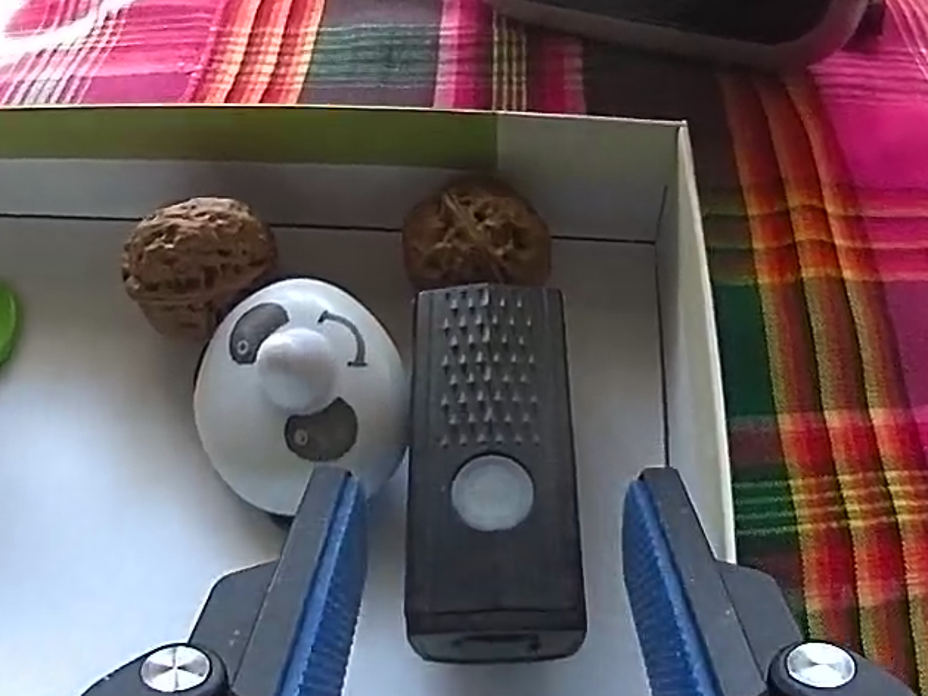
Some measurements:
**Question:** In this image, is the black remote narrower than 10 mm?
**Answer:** no

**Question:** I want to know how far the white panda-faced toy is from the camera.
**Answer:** I'd say 152 mm.

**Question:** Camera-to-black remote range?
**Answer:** The camera is 133 mm from the black remote.

